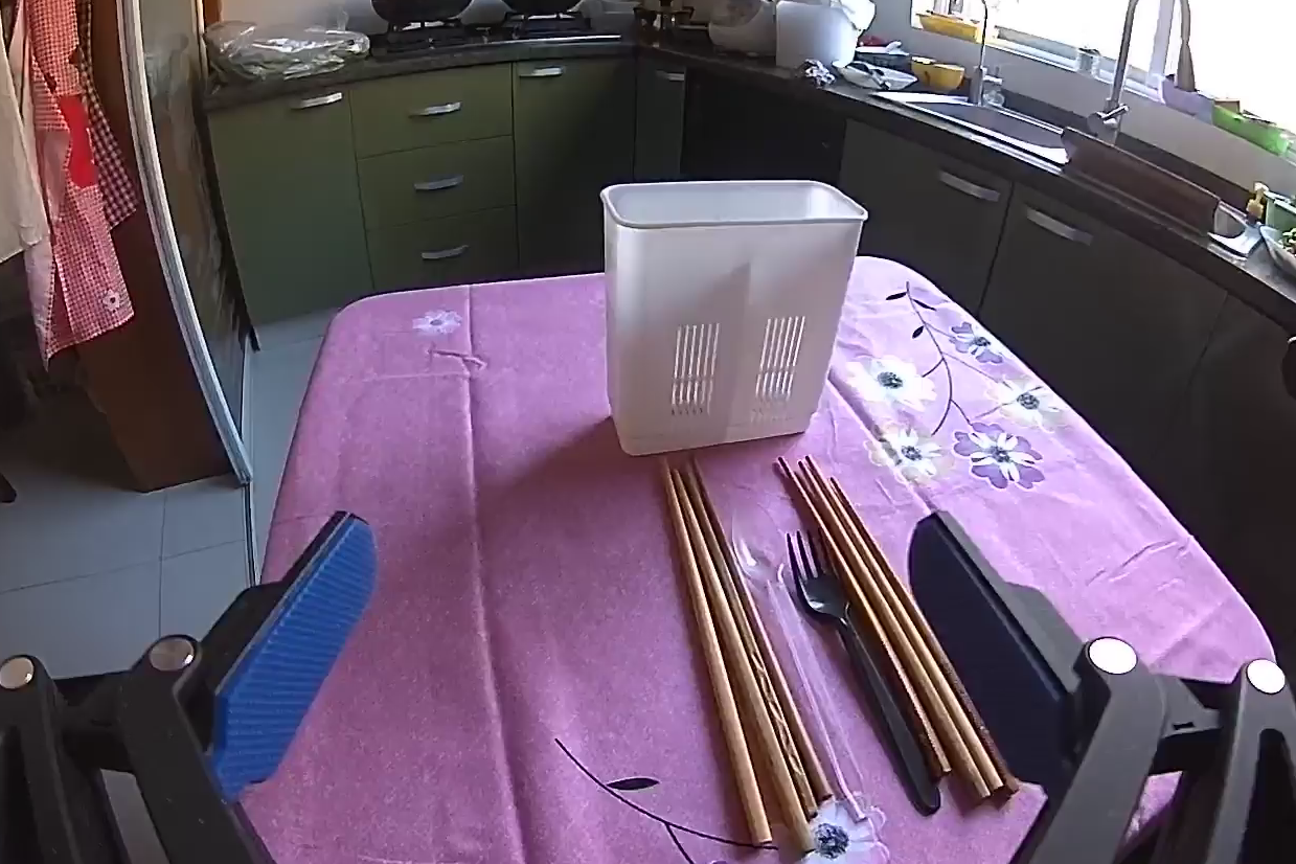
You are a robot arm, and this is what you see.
The estimated width of the white plastic utensil holder @ (731, 326) is 141 millimetres.
The segment joining the white plastic utensil holder @ (731, 326) and the pink flowered cloth @ (478, 514) has a length of 181 millimetres.
